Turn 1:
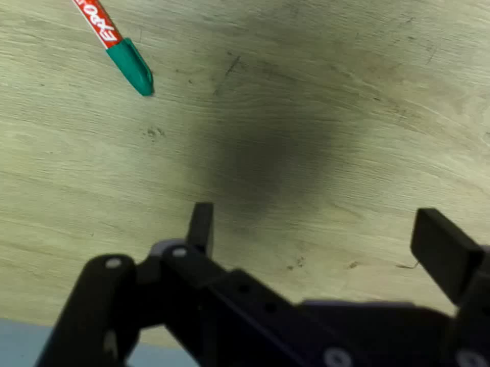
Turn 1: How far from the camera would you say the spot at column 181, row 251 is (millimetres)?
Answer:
~115 mm
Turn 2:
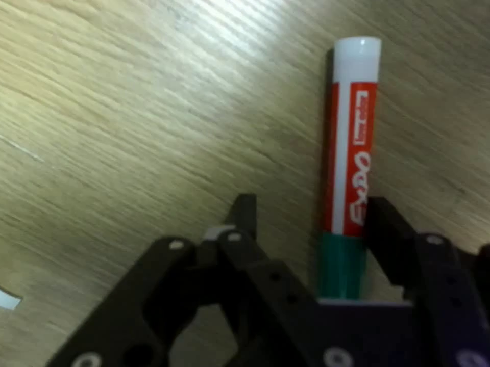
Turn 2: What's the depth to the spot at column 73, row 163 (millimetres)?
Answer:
~165 mm
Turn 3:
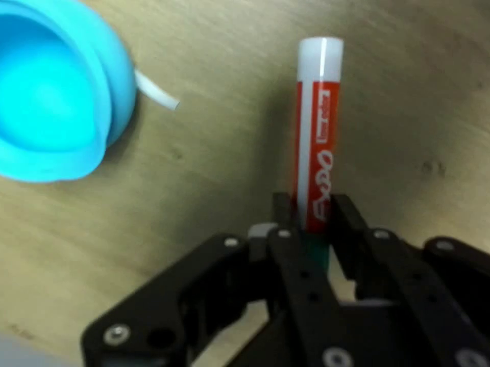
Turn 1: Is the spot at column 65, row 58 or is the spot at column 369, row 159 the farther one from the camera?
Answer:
the spot at column 369, row 159
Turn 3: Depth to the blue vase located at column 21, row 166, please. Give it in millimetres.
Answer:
~218 mm
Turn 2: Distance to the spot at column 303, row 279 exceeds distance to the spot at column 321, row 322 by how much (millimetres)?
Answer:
~109 mm
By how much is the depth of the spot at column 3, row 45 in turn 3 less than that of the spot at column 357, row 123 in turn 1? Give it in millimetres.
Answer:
167 mm
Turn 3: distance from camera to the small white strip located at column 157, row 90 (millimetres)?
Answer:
~264 mm
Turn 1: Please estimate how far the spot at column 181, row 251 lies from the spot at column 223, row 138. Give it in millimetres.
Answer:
~283 mm
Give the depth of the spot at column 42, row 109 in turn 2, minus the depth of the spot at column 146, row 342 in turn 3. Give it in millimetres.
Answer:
78 mm
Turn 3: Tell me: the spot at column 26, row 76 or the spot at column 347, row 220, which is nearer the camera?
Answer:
the spot at column 347, row 220
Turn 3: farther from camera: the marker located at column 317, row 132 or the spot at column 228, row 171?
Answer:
the spot at column 228, row 171
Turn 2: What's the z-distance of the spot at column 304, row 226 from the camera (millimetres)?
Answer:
~184 mm
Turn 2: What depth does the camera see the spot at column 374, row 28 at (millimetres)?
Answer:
~173 mm
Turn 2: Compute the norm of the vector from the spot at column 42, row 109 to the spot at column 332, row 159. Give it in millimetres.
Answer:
~128 mm
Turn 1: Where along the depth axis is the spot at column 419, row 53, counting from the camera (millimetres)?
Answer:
~350 mm
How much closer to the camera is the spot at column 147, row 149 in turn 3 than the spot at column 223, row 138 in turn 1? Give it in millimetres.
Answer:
107 mm
